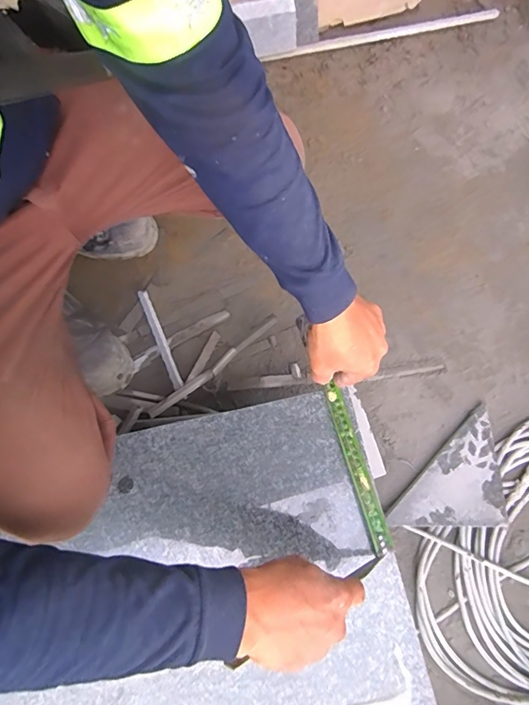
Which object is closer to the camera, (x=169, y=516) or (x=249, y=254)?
(x=169, y=516)

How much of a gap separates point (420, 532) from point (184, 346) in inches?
20.22

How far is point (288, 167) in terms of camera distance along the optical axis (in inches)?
15.15

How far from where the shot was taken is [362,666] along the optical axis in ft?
1.68

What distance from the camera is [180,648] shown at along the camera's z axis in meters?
0.33

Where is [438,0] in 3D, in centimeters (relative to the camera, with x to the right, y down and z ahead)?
(39.2, -79.3, 94.2)

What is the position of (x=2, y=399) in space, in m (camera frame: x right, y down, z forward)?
(-0.230, 0.041, 0.373)

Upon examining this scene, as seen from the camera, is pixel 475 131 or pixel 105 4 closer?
pixel 105 4

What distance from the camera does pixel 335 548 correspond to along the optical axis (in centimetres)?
53.2

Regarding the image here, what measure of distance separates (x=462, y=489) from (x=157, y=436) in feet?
1.69

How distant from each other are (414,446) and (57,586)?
2.030 ft

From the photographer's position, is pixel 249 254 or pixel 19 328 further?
pixel 249 254

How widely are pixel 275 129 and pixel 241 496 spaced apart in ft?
1.36

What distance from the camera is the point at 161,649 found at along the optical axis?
318 mm

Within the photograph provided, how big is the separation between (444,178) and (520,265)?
0.23 meters

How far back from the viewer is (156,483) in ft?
1.77

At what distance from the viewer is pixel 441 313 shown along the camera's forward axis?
0.80 m

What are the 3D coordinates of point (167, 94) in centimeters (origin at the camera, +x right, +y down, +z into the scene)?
(-7.8, -20.7, 33.7)

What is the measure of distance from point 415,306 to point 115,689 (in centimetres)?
71.8

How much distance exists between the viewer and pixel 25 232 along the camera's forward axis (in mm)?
423

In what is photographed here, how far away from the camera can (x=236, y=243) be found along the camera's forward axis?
0.80 meters

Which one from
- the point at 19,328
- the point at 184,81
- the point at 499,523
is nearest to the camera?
the point at 184,81

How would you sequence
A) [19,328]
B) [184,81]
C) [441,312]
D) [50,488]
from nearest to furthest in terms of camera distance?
[184,81] < [50,488] < [19,328] < [441,312]
